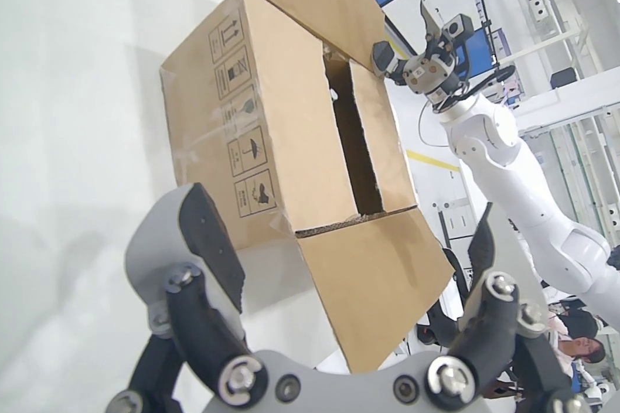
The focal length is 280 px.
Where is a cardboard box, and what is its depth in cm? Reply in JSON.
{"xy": [289, 162], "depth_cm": 24.1}
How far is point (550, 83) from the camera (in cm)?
519.0
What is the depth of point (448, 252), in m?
2.21
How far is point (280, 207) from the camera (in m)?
0.23
